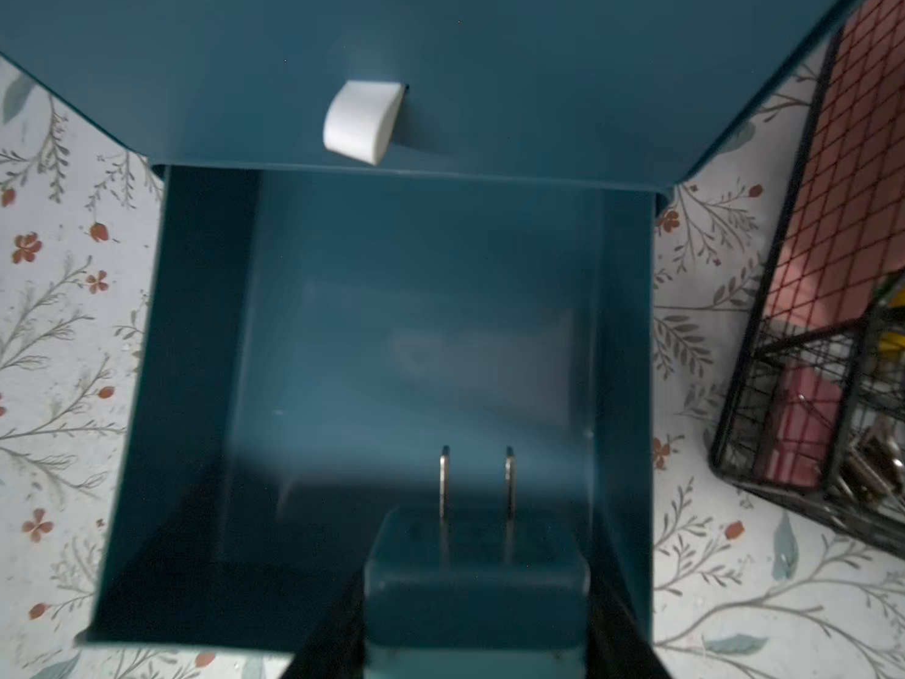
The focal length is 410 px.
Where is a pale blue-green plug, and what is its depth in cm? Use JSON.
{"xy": [471, 635], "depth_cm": 7.1}
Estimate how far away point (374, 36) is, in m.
0.088
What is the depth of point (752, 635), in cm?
18.8
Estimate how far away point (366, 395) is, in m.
0.203
